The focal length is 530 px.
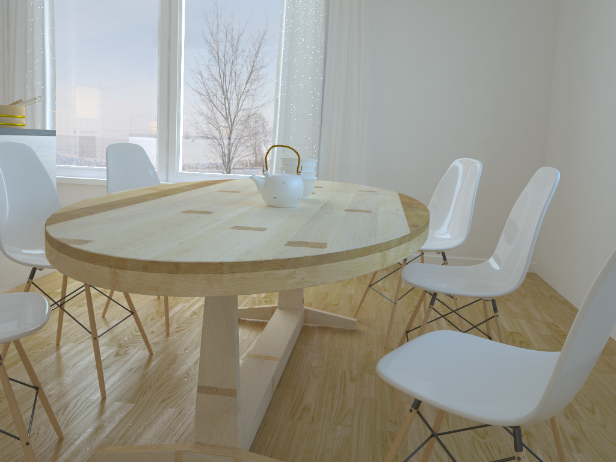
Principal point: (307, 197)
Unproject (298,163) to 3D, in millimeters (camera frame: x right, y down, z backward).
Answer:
(-33, -117, -1859)

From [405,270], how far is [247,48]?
293cm

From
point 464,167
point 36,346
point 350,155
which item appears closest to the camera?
point 36,346

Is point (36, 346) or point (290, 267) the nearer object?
point (290, 267)

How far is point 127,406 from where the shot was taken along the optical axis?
6.13 feet

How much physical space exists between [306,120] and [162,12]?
1543mm

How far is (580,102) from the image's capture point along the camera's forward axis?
3433 millimetres

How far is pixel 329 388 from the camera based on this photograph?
6.79 feet

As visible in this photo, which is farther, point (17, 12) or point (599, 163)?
point (17, 12)

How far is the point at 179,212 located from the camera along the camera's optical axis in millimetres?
1596

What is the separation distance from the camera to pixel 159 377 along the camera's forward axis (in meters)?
2.10

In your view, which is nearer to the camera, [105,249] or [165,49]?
[105,249]

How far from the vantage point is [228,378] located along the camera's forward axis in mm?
1469

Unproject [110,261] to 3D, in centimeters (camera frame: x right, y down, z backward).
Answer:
(-37, 12, -100)

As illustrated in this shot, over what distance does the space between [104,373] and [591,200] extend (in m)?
2.78

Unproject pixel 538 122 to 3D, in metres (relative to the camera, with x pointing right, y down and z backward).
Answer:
(1.76, -0.57, -4.08)

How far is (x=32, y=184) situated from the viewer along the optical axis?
218cm

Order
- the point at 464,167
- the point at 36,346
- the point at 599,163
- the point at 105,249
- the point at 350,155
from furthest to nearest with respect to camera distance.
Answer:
the point at 350,155
the point at 599,163
the point at 464,167
the point at 36,346
the point at 105,249

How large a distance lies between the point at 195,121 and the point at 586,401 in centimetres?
351

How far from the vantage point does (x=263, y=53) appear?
14.4 feet

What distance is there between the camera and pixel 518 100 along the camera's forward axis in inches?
160

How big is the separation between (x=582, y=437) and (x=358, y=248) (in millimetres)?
1239

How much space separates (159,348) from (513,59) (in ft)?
10.7
